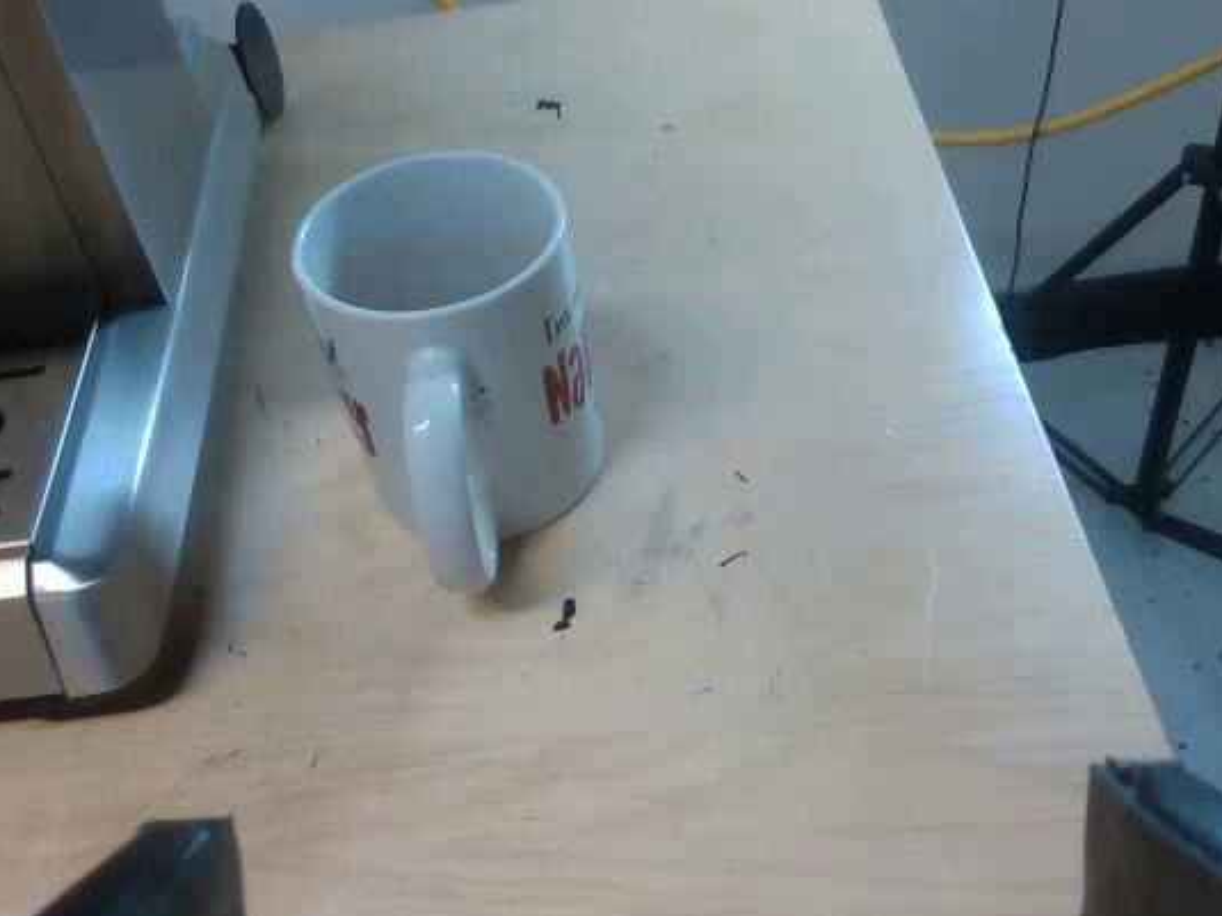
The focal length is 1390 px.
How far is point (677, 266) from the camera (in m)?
0.545
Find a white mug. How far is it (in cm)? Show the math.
Pixel: (432, 261)
Edge pixels: (401, 160), (534, 525)
Span in pixels = √((534 - 401)² + (525 - 160)²) = 388 px
True span ≈ 12.1 cm
Distance = focal length · true span / span in pixels = 1390 · 12.1 / 388 = 43.3 cm
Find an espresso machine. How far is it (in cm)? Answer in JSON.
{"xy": [71, 138], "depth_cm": 43.0}
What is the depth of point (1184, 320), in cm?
123.8
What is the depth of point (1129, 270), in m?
1.474
